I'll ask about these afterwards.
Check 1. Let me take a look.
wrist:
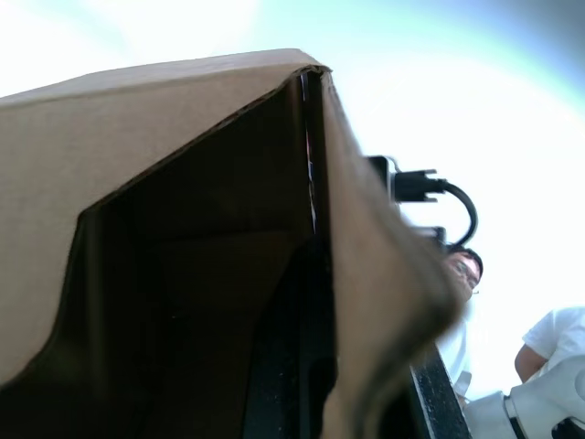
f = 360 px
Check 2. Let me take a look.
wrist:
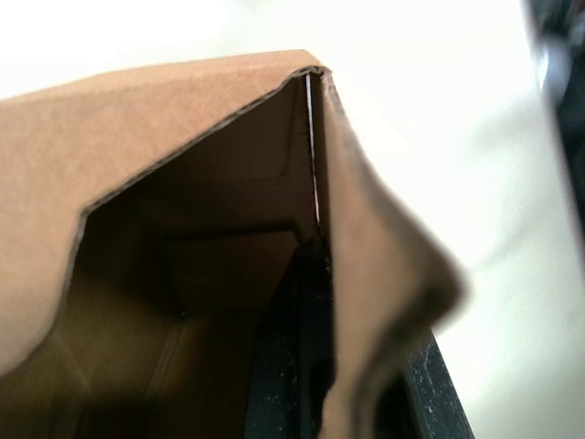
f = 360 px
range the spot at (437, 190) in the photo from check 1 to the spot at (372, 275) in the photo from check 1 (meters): 0.181
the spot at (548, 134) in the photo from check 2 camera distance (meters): 0.248
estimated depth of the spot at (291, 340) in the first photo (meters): 0.062
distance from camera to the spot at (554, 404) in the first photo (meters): 0.296
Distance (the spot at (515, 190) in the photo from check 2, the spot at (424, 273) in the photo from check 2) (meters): 0.215
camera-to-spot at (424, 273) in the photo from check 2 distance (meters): 0.063
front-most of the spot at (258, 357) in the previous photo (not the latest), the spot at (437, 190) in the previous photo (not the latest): spot at (258, 357) in the previous photo (not the latest)
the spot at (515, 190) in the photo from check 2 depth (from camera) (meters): 0.236
